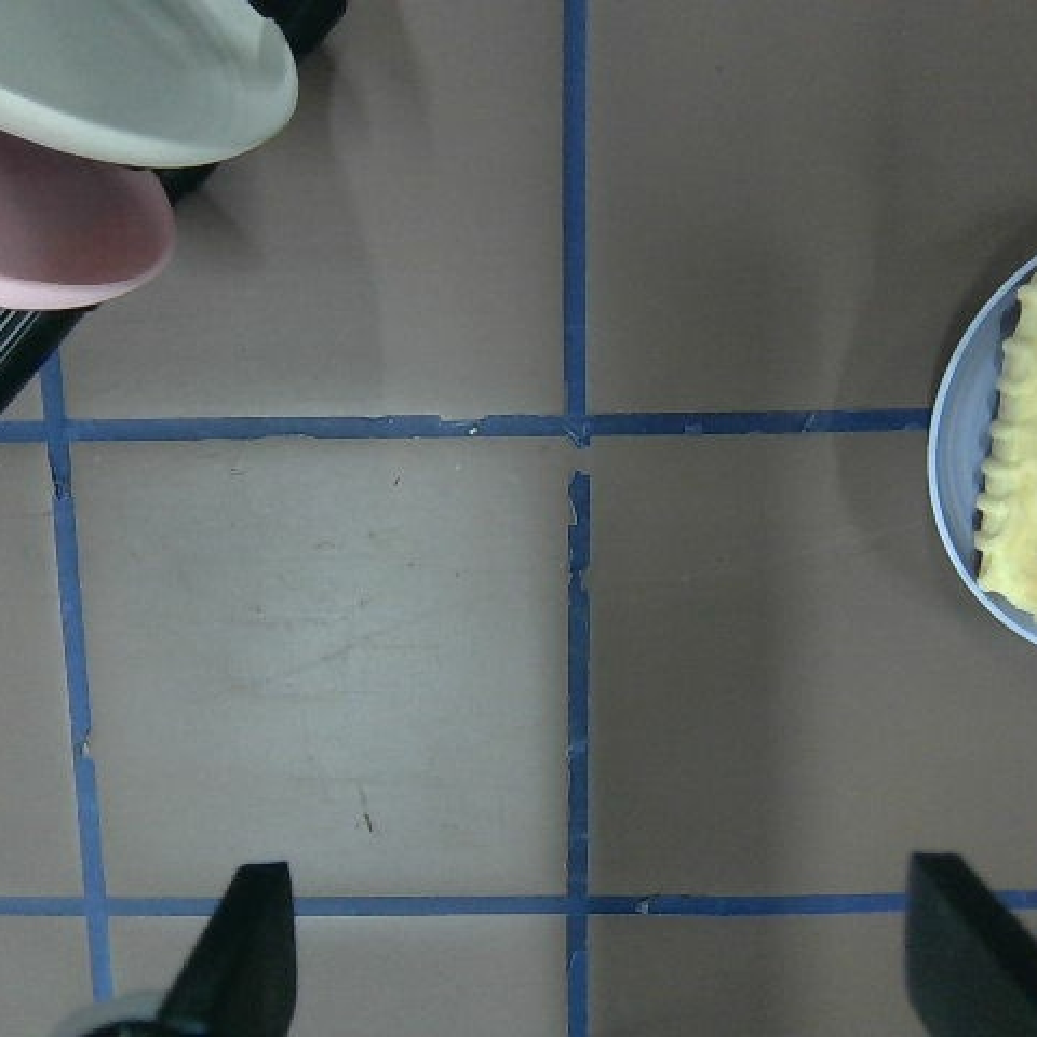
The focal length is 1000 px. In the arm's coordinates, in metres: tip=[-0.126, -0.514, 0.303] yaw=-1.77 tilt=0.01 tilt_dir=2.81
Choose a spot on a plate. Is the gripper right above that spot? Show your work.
Plate: at (158, 63)
Going straight down, the gripper lands at: (546, 559)
Offset right in the picture ≈ -0.142 m
Offset up in the picture ≈ 0.204 m
Picture right, in the arm's axes = (cos(yaw), sin(yaw)) = (cos(-1.77), sin(-1.77)) = (-0.198, -0.980)
Picture up, in the arm's axes = (-sin(yaw), cos(yaw)) = (0.980, -0.198)
Move = offset right × picture right + offset up × picture up = -0.142 × (-0.198, -0.980) + 0.204 × (0.980, -0.198) = (0.228, 0.099) m
Target = tip + move = (-0.126, -0.514) + (0.228, 0.099) = (0.102, -0.415) m
Length of the move = √(0.228² + 0.099²) = 0.249 m
Lined up (within 0.02 m)? 0.249 ≥ 0.02, so no
